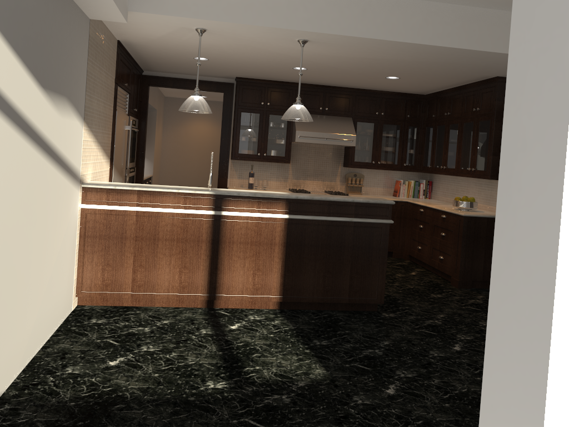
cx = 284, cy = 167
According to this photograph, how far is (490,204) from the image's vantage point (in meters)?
6.44

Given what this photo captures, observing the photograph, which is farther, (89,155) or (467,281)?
(467,281)

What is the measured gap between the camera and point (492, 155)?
19.6ft

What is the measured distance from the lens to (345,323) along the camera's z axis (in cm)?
436

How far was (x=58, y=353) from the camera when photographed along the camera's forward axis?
3346 mm

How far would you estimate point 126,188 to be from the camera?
169 inches

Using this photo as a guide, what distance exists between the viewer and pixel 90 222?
4286mm

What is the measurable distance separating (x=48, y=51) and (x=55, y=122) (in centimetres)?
50

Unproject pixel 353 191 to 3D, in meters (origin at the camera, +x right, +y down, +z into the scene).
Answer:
(1.13, 0.40, 8.01)

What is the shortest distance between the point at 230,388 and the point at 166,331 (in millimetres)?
1050

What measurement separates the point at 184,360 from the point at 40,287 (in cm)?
109

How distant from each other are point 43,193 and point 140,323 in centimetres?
142

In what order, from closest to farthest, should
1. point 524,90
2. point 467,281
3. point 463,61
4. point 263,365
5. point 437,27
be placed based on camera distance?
point 524,90 < point 263,365 < point 437,27 < point 463,61 < point 467,281

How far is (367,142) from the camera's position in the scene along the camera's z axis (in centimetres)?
778

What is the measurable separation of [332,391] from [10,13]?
2841 millimetres

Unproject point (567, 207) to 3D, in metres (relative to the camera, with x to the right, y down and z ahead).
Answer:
(0.40, 0.06, 0.70)

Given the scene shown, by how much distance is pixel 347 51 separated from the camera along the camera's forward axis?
515 centimetres

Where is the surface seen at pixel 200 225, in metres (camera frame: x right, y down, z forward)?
(-0.76, 0.53, 4.44)

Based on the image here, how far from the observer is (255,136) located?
7.50m

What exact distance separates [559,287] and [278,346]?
3301 mm

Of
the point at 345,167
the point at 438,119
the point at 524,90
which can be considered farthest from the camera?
the point at 345,167

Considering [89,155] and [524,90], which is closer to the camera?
[524,90]

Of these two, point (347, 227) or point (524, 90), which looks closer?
point (524, 90)
